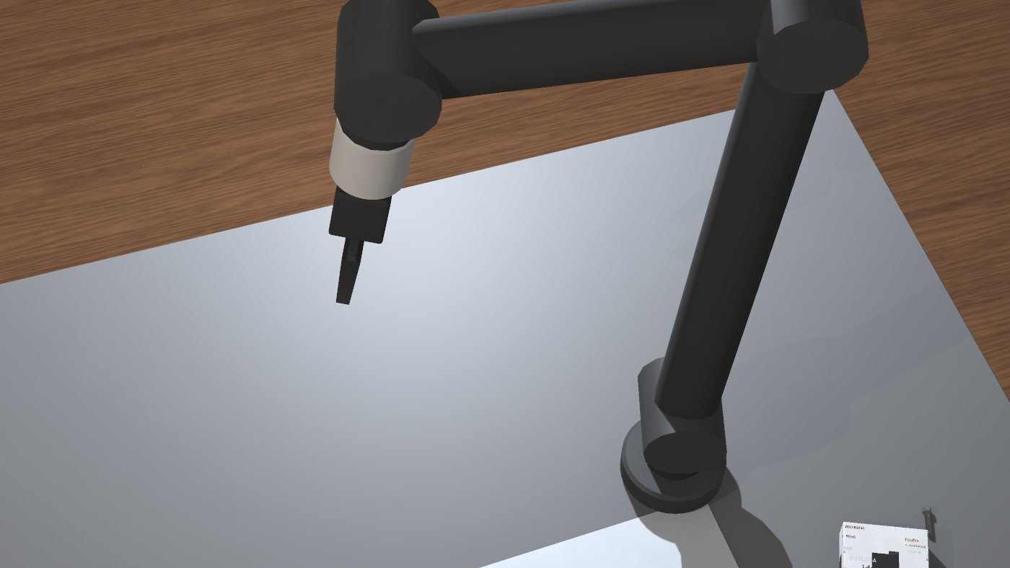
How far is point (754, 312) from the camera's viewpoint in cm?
225.6

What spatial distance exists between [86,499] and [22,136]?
4.641 feet

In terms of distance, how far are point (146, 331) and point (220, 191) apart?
109.5 centimetres

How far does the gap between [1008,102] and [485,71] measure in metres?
2.121

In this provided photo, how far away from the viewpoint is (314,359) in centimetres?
220.4

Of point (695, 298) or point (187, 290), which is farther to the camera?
point (187, 290)

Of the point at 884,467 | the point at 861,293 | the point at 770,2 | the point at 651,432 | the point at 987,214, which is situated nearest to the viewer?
the point at 770,2

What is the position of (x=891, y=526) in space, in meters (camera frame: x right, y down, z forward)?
(0.417, 0.262, 2.059)

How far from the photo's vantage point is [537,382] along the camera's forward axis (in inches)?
86.28

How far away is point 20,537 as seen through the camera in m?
2.060

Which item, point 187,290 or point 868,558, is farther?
point 187,290

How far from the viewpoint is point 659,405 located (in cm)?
199.2

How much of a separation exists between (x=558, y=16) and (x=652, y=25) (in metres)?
0.077

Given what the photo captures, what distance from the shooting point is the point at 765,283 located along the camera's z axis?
2281mm

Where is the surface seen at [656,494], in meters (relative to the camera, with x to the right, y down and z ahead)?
(0.164, 0.228, 2.068)

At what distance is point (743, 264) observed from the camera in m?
1.760

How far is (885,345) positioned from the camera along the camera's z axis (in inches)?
87.88

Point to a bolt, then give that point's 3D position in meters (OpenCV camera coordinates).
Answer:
(926,514), at (0.462, 0.253, 2.092)
